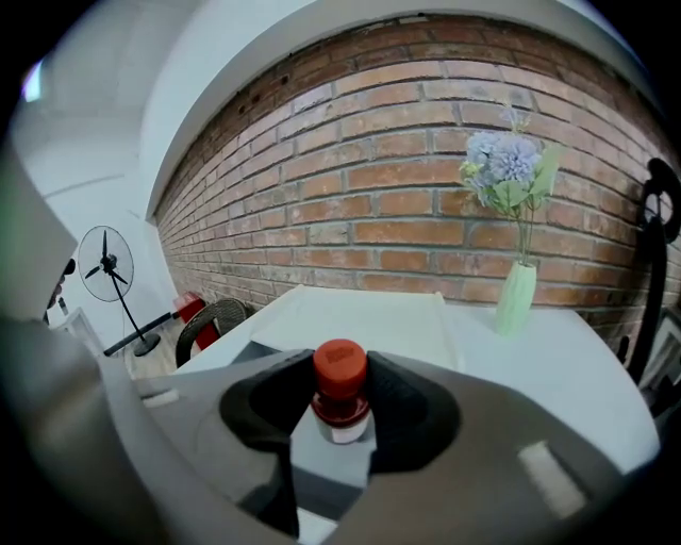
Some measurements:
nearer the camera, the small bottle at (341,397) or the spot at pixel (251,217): the small bottle at (341,397)
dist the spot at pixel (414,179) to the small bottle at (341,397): 0.348 m
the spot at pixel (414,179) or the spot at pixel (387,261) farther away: the spot at pixel (387,261)
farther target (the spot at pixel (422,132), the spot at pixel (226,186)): the spot at pixel (226,186)
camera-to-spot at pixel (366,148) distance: 0.283 m
